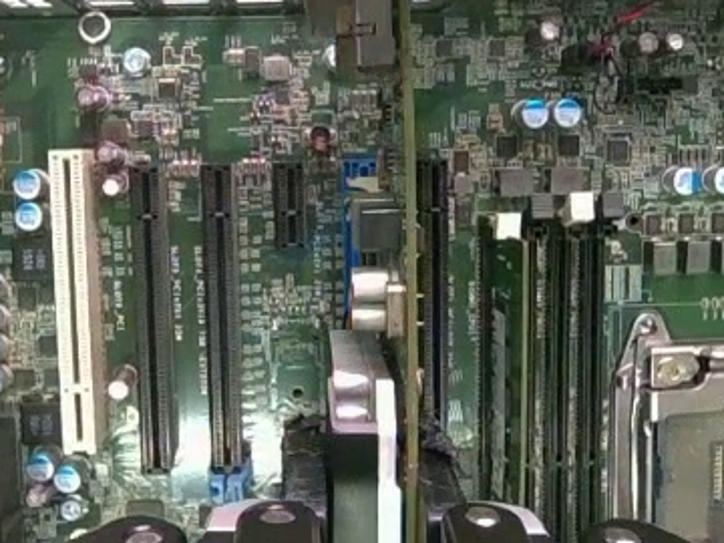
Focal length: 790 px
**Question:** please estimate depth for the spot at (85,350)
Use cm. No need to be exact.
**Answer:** Around 22 cm.

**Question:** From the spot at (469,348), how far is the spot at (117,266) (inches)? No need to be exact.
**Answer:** Around 4 in.

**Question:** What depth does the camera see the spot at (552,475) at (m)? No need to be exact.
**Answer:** Around 0.25 m.

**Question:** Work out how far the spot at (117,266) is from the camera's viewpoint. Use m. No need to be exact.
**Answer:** Around 0.23 m.

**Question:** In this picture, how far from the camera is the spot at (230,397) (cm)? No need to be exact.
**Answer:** Around 24 cm.

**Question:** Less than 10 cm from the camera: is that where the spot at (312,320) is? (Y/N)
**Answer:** N.

